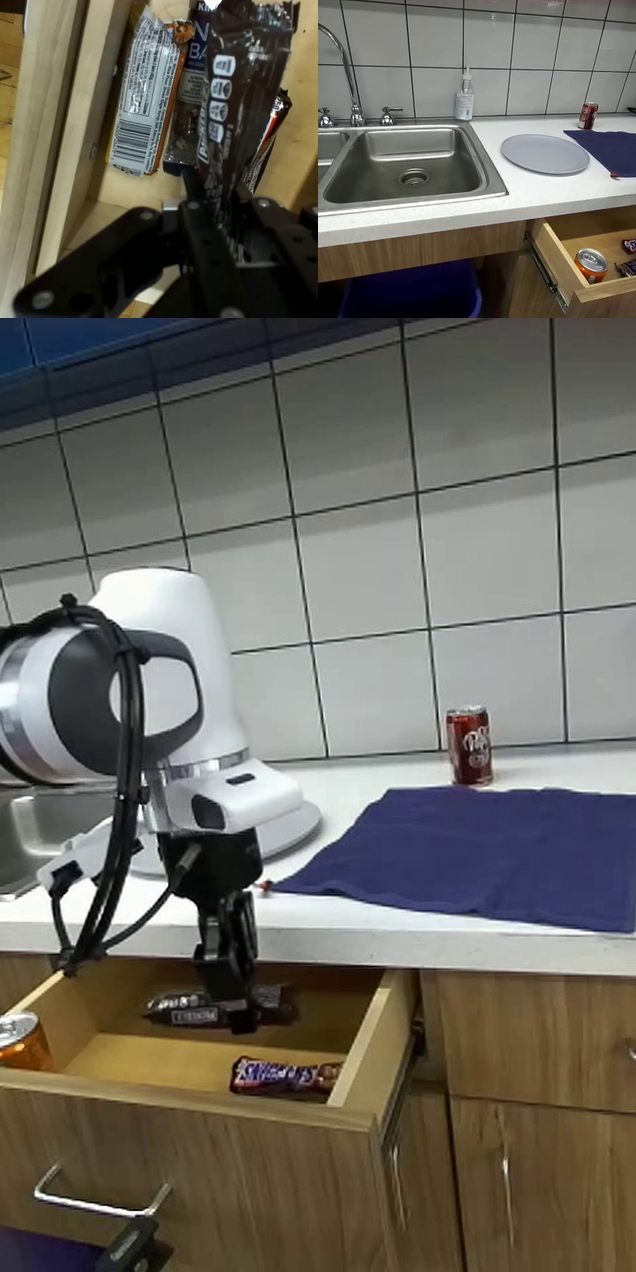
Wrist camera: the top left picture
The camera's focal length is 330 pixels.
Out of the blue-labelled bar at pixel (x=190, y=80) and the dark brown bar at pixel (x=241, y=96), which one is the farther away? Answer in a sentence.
Of the two, the blue-labelled bar at pixel (x=190, y=80) and the dark brown bar at pixel (x=241, y=96), the farther is the blue-labelled bar.

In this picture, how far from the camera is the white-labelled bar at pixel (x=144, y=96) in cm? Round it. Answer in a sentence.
From where the picture was taken, the white-labelled bar at pixel (x=144, y=96) is about 23 centimeters away.

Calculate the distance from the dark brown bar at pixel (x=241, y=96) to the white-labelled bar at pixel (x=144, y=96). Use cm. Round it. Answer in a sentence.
The Euclidean distance from the dark brown bar at pixel (x=241, y=96) to the white-labelled bar at pixel (x=144, y=96) measures 13 centimeters.

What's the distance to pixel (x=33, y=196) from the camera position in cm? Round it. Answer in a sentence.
The camera sees pixel (x=33, y=196) at a depth of 17 centimeters.

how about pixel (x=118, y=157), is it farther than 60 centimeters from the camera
No

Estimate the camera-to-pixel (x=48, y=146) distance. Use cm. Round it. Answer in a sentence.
Along the camera's viewing axis, pixel (x=48, y=146) is 16 centimeters out.

